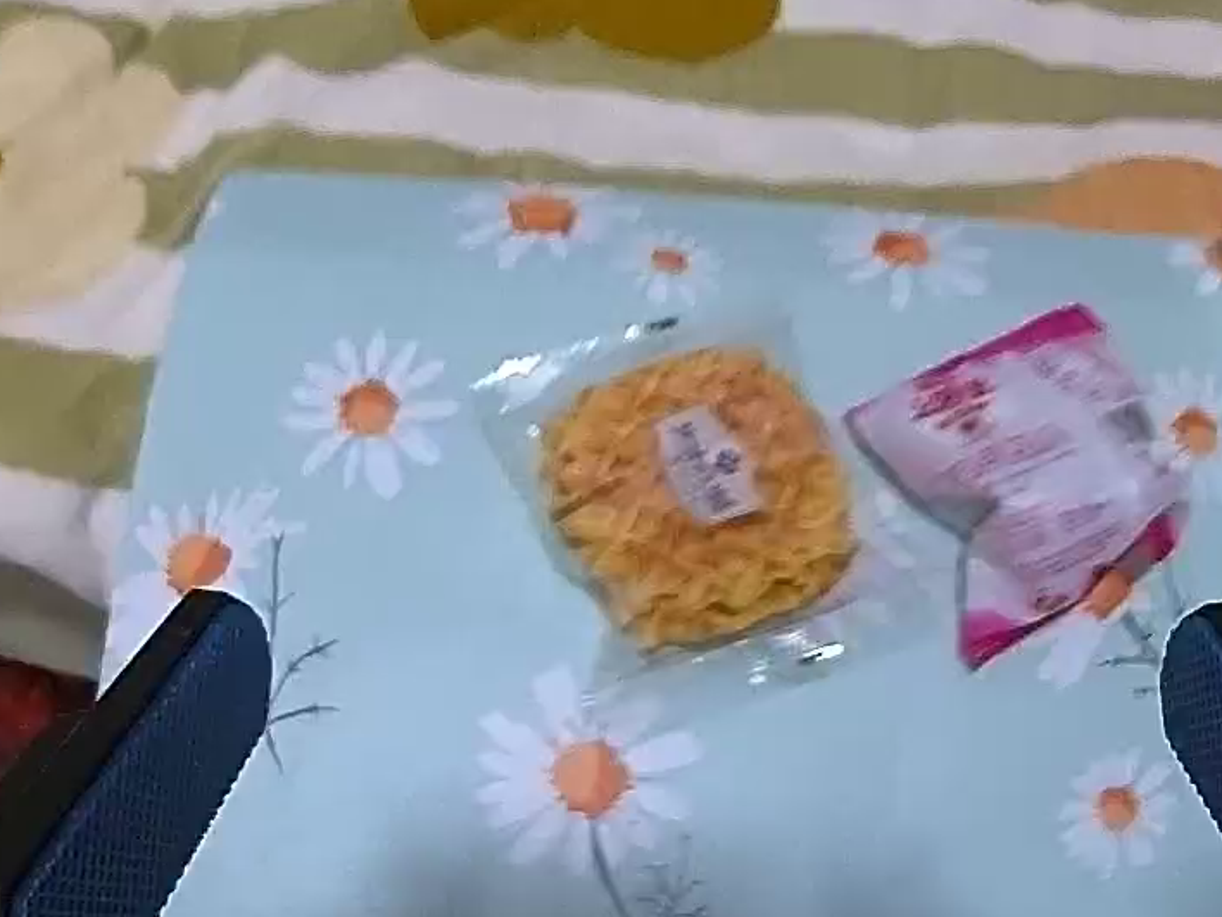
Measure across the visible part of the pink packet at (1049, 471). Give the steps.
Actual size ≈ 7.3 cm
Opposite edges: (942, 526), (1151, 420)
Apparent size = sqrt((1151 - 942)^2 + (526 - 420)^2) = 234 px
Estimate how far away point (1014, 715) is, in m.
0.300
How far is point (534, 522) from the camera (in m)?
0.310
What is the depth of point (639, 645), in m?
0.292
